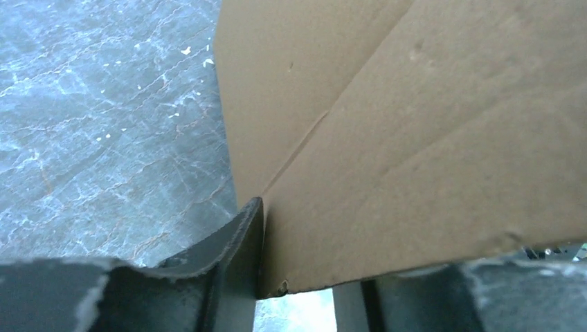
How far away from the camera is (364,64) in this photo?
0.103m

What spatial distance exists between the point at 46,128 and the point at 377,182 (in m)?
0.284

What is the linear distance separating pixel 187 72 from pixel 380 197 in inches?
11.08

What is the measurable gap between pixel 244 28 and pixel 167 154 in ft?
0.424

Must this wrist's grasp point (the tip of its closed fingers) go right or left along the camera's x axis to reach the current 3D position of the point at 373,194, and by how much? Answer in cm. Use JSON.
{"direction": "right", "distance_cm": 2.2}

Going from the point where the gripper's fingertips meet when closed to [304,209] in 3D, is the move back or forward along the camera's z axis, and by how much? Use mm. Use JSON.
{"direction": "back", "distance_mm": 38}

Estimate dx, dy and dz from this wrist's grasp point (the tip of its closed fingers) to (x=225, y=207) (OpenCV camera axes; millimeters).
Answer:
(-64, 18, 120)

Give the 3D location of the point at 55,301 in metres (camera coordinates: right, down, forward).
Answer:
(-0.025, 0.014, 0.031)

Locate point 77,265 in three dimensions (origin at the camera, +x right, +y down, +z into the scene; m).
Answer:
(-0.025, 0.011, 0.034)

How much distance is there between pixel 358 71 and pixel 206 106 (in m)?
0.223

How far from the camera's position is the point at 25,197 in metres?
0.224

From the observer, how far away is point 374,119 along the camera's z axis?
0.298ft

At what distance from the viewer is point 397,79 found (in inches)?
3.37

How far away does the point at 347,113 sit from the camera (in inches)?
4.09

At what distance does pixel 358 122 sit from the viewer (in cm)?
9.8

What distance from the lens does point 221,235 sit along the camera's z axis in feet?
0.320

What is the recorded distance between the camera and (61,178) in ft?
0.774

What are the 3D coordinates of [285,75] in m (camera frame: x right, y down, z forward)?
(-0.007, -0.048, 0.157)

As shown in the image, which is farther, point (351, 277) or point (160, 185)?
point (160, 185)

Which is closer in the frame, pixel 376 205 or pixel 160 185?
pixel 376 205

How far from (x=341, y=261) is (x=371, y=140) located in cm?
3.6

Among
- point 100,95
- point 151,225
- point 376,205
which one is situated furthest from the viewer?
point 100,95

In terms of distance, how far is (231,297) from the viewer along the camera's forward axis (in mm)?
77

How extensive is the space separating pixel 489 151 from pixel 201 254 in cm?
7.3

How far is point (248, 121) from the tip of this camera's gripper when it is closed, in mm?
79

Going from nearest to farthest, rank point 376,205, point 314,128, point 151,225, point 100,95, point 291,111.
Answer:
point 376,205, point 314,128, point 291,111, point 151,225, point 100,95

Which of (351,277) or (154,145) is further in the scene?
(154,145)
